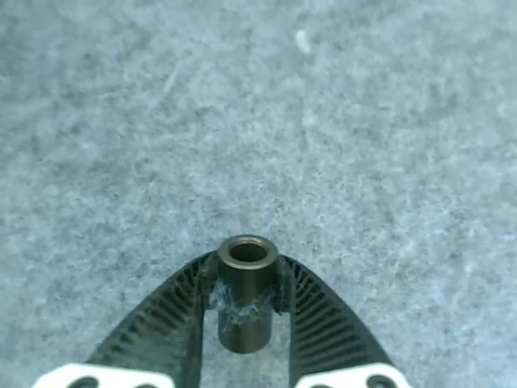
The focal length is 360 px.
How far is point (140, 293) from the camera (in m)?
0.147
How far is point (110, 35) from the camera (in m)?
0.151
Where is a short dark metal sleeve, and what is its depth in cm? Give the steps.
Location: (243, 284)
Endpoints: (244, 353), (247, 235)
Size in pixels = √((247 − 244)² + (353 − 235)²) = 118 px
Physical size ≈ 3.8 cm
Depth = focal length × physical size / size in pixels = 360 × 3.8 / 118 = 11.6 cm
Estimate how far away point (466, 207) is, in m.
0.135
